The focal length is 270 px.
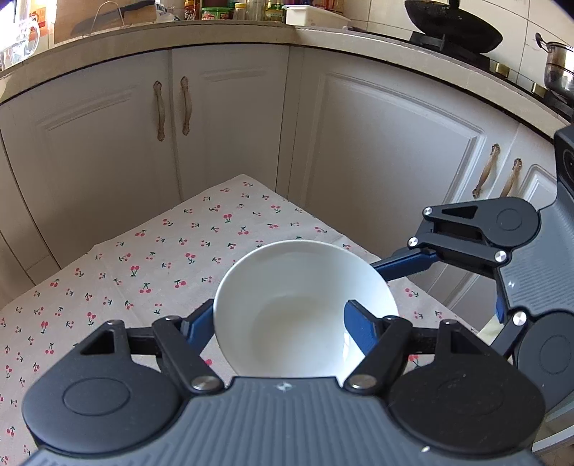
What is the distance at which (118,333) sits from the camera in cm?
7.9

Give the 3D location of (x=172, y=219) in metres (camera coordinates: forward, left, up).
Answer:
(0.359, 0.160, 0.030)

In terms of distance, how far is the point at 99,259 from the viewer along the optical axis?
29.0 centimetres

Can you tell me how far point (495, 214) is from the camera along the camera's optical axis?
125mm

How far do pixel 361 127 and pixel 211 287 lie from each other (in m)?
0.572

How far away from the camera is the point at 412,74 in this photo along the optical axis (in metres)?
0.467

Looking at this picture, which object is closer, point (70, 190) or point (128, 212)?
point (70, 190)

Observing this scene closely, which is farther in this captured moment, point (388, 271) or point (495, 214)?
point (388, 271)

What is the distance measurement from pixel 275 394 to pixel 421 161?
0.660 meters

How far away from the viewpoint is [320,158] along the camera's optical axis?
2.590 ft

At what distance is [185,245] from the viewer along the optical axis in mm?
330

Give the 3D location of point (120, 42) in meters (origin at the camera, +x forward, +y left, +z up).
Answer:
(0.297, 0.282, 0.342)

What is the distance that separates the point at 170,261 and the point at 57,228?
14.77 inches

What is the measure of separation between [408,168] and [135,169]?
0.658m

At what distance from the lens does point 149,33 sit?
32.4 cm

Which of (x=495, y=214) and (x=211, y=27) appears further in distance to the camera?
(x=211, y=27)

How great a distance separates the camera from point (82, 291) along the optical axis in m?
0.255
